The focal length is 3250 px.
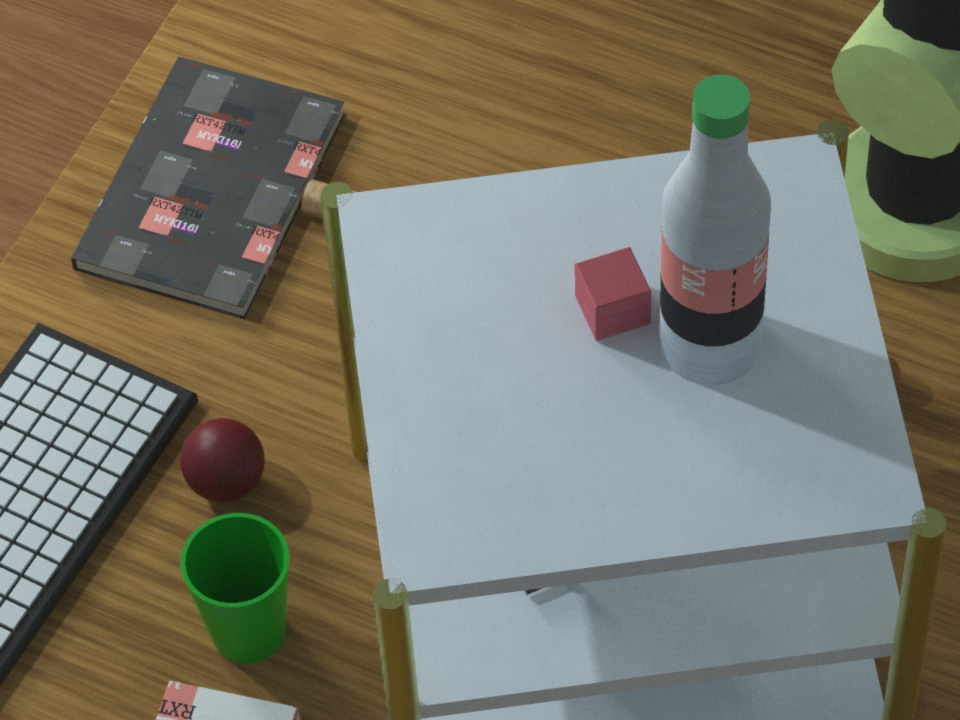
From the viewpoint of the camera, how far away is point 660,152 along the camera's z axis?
2350mm

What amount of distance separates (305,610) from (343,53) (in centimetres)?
47.3

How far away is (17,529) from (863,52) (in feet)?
2.111

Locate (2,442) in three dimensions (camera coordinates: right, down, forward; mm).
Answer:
(-325, 56, 2210)

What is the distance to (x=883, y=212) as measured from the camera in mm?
2270

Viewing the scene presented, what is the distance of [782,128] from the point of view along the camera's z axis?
92.87 inches

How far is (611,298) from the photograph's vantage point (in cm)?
188.4

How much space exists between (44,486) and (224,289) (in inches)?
7.77

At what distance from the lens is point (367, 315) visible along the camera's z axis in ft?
6.317

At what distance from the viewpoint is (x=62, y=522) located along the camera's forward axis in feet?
7.130

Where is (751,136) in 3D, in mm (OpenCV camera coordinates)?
(197, -162, 2356)

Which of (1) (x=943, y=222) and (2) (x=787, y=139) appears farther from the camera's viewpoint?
(1) (x=943, y=222)

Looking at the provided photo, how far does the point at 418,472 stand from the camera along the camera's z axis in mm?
1863

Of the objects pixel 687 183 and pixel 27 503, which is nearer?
pixel 687 183

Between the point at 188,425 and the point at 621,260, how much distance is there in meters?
0.450

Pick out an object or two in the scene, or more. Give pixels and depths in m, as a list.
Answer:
- cube [613, 293]: 1.886 m
- bottle [714, 243]: 1.774 m

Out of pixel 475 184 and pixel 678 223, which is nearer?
pixel 678 223

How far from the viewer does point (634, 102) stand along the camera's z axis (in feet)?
7.798
